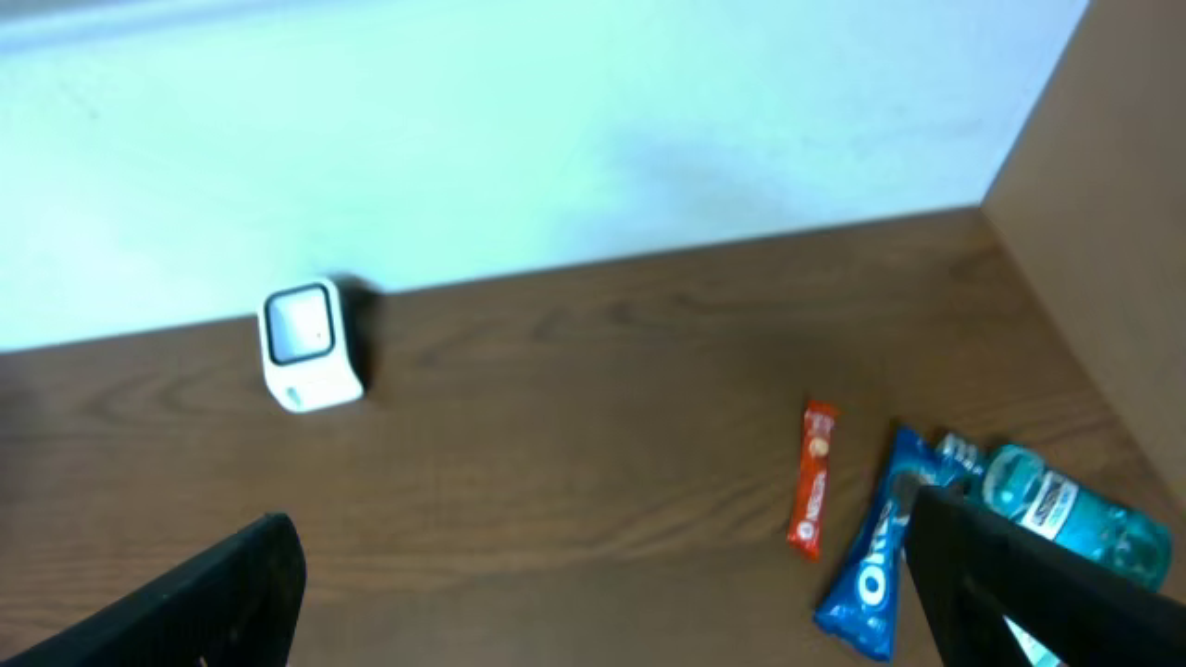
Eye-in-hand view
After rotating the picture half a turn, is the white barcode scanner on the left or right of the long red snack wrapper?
right
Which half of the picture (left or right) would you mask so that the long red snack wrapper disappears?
right
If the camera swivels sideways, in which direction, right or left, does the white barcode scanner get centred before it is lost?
left
